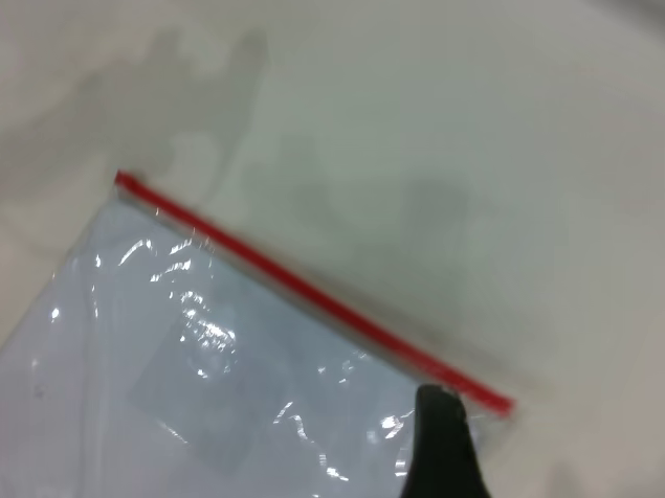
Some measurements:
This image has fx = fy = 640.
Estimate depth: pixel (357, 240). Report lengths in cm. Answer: 39.7 cm.
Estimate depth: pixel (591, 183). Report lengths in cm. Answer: 36.3 cm.
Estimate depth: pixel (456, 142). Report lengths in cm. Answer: 39.9 cm.
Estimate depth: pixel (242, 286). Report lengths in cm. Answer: 41.3 cm.
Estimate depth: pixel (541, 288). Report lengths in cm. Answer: 35.3 cm.
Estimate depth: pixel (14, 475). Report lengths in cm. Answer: 42.3 cm.
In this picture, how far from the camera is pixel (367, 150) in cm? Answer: 41.8 cm.
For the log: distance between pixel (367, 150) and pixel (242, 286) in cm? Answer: 12.1 cm.
